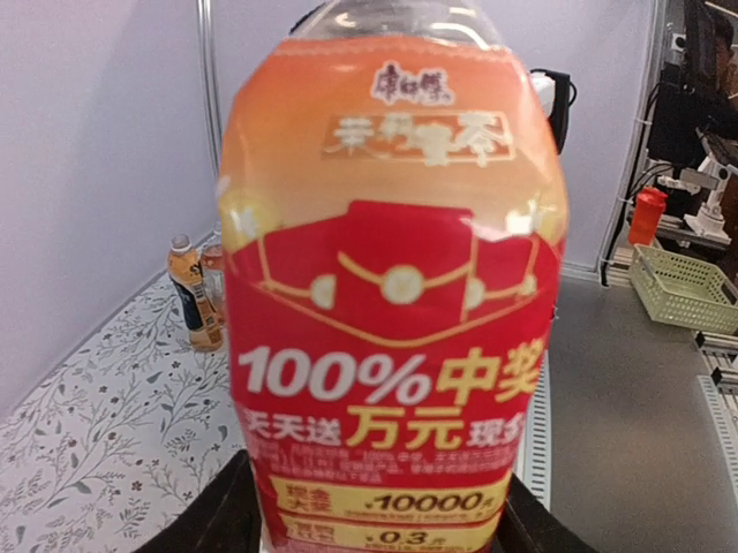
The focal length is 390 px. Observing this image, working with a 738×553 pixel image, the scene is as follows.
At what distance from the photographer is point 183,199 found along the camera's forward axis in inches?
36.31

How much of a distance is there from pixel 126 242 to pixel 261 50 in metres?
0.55

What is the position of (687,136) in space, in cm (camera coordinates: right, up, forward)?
(68.4, 28.7, 60.5)

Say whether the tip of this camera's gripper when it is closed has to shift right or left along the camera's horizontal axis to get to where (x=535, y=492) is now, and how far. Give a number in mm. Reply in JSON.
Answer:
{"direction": "right", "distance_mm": 220}

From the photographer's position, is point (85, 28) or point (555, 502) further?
point (85, 28)

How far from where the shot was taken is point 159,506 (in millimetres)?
396

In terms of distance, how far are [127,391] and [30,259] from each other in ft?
0.98

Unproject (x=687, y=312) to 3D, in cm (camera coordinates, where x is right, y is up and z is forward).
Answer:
(68.9, -8.8, 64.2)

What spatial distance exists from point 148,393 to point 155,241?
42.4 cm

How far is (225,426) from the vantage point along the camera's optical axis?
20.30 inches

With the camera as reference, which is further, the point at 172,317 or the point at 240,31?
the point at 240,31

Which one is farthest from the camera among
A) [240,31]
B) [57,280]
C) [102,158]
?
[240,31]

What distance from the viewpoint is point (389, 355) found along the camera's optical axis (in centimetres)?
5.3

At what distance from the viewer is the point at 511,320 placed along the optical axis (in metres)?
0.05

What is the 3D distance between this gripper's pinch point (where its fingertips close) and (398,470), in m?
0.04

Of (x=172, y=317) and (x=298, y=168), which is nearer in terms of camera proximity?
(x=298, y=168)

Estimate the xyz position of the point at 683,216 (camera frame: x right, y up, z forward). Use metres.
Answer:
(1.142, 0.200, 1.085)

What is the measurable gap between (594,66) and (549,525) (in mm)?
857

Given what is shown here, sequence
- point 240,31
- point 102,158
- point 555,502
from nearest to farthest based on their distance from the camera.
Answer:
point 555,502 → point 102,158 → point 240,31

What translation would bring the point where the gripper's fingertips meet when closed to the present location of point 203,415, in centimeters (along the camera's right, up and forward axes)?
(-24.3, -16.4, 43.6)

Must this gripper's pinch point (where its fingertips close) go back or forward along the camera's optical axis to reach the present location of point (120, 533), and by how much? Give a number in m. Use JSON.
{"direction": "forward", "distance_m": 0.258}

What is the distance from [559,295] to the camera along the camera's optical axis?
781 millimetres

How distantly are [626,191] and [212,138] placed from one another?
1.04 metres

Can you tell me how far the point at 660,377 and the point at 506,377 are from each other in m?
0.75

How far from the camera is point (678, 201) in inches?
41.61

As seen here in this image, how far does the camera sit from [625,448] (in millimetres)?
457

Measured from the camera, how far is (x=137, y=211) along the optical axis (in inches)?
30.57
